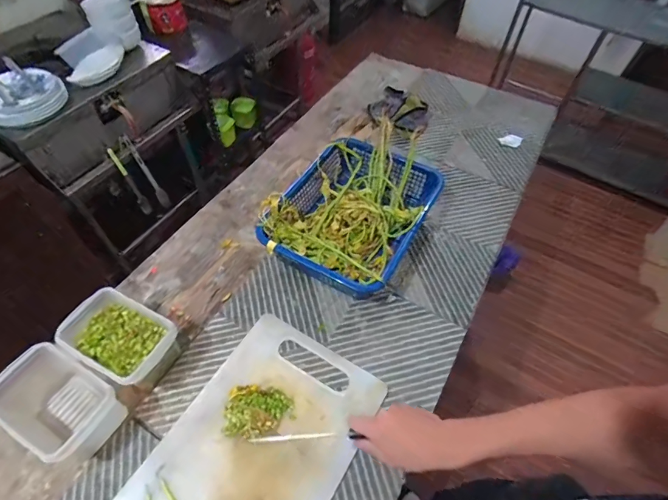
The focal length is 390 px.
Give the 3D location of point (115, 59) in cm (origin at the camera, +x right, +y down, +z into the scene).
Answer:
(-70.2, -61.3, 124.5)

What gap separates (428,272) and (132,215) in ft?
3.93

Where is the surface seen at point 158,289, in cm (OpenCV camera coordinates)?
(-32.7, 7.4, 72.2)

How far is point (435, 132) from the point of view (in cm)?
102.0

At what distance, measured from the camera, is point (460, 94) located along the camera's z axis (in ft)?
3.48

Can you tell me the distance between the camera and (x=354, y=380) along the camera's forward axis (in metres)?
0.62

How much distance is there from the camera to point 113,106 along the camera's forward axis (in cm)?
122.6

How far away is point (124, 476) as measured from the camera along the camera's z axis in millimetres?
545

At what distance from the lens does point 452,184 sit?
89.2 cm

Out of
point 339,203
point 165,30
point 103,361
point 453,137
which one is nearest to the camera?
point 103,361

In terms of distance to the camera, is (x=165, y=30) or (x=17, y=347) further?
(x=165, y=30)

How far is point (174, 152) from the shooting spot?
66.96 inches

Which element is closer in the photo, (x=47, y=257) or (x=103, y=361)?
(x=103, y=361)

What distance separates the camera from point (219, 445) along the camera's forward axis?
0.57m

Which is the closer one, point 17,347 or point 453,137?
point 453,137

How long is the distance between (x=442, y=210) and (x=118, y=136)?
1.07m

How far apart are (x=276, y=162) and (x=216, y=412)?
1.842 ft

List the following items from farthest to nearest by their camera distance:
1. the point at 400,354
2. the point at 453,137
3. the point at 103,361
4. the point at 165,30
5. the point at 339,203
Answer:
1. the point at 165,30
2. the point at 453,137
3. the point at 339,203
4. the point at 400,354
5. the point at 103,361

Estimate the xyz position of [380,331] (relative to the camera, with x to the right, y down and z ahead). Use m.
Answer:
(0.083, 0.144, 0.682)

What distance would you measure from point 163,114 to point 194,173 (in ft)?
0.95

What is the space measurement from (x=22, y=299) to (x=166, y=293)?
80.0 cm

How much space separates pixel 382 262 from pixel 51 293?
1.12 meters

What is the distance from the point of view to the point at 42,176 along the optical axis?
45.91 inches
